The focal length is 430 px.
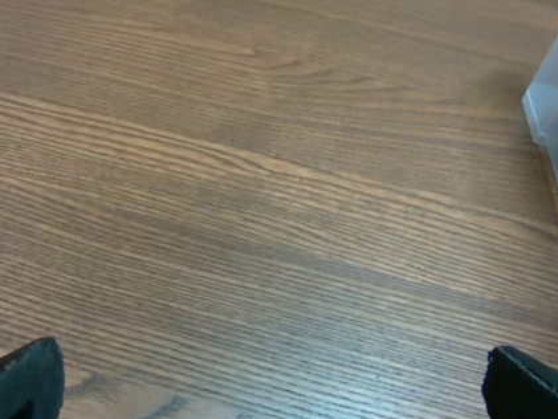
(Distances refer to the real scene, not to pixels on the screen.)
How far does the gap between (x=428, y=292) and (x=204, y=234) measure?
0.132m

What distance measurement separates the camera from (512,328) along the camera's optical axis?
9.38 inches

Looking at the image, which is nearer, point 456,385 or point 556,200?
point 456,385

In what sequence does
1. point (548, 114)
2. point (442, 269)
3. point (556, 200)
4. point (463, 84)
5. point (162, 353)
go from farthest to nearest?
1. point (463, 84)
2. point (548, 114)
3. point (556, 200)
4. point (442, 269)
5. point (162, 353)

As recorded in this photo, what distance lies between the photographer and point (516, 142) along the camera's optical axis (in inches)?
13.48

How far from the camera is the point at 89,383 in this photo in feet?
0.627

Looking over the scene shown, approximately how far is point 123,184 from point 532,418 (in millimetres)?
237

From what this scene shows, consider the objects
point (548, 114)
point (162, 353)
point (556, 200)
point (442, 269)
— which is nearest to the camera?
point (162, 353)

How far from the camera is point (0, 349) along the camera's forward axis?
0.194 metres

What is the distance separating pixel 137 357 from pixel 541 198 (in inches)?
11.25

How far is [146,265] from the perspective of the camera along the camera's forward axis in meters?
0.230

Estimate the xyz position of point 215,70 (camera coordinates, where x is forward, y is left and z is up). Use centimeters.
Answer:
(34.3, 5.1, 11.1)

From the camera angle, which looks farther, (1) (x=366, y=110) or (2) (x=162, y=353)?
(1) (x=366, y=110)

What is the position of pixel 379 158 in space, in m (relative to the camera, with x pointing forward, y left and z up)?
(0.308, -0.072, 0.037)

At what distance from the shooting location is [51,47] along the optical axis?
0.333m

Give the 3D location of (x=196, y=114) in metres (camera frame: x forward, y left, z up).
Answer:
(0.308, 0.059, 0.068)

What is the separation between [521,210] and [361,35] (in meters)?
0.222

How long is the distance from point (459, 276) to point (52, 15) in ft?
1.235

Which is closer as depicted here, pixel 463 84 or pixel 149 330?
pixel 149 330

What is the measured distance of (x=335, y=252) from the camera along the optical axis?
25.3 centimetres

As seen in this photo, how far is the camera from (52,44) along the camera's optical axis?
1.101 feet

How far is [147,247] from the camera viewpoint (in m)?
0.237

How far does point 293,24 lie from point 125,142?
212mm
